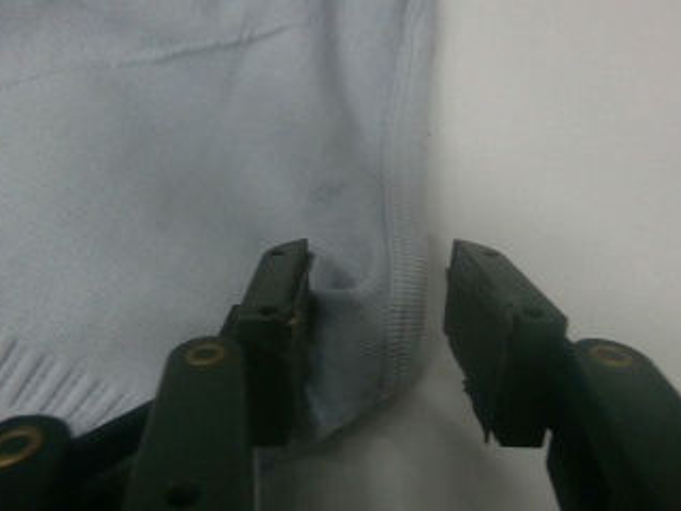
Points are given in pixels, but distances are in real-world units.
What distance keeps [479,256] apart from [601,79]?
4.20 inches

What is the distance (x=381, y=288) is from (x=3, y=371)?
0.279 feet

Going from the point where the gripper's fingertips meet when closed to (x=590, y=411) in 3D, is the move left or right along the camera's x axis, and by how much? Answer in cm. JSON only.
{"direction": "right", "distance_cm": 2.5}

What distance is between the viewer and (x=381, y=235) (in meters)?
0.107

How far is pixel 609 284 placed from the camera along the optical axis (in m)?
0.128

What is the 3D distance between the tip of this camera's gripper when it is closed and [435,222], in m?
0.027

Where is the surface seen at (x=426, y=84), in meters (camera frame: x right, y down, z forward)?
(0.026, -0.053, 0.142)

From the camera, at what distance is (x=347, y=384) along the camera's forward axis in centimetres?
9.6

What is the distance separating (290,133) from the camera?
0.445 ft

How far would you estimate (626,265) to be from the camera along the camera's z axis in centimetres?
13.1

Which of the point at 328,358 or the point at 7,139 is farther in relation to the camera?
the point at 7,139

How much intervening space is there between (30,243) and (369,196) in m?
0.084

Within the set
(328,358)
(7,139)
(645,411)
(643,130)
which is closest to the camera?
(645,411)

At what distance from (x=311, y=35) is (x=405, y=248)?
0.091 m

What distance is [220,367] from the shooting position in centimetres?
6.5

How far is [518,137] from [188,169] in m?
0.100

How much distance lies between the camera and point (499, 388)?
0.073m

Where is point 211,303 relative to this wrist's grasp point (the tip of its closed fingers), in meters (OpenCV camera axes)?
(-0.039, 0.006, 0.002)

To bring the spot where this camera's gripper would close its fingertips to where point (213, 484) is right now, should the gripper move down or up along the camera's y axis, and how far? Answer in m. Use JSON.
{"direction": "down", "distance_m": 0.017}

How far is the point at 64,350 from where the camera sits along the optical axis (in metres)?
0.103

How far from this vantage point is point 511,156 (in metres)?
0.142

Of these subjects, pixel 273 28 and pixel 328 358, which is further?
pixel 273 28

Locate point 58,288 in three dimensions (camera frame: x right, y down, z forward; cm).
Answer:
(-6.7, 0.8, 10.8)

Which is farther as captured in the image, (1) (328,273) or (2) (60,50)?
(2) (60,50)

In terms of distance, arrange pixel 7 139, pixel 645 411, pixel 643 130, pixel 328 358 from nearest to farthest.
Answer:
pixel 645 411 → pixel 328 358 → pixel 7 139 → pixel 643 130

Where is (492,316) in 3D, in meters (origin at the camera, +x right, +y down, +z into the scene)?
(0.025, 0.010, 0.076)

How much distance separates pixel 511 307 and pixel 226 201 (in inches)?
3.26
